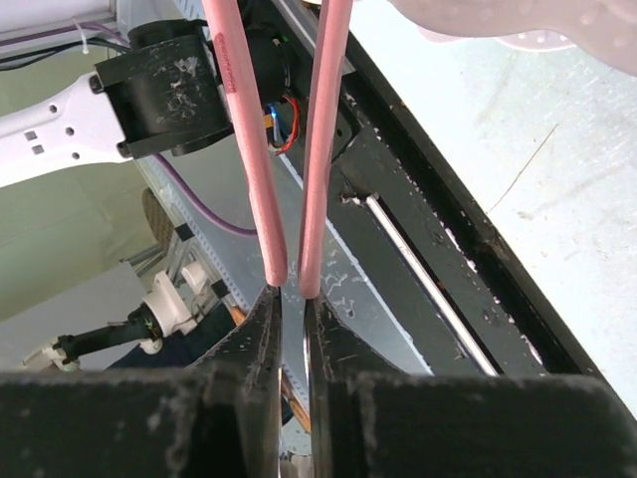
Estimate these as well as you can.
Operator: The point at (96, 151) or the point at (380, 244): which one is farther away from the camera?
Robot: My answer is the point at (380, 244).
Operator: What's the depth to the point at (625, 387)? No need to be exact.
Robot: 28 cm from the camera.
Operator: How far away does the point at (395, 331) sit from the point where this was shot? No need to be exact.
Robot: 43 cm from the camera.
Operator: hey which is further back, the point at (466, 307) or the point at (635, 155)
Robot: It's the point at (466, 307).
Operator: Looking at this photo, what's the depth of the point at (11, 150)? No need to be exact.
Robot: The point at (11, 150) sits about 30 cm away.
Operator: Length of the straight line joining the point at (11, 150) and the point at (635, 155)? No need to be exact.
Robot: Around 39 cm.
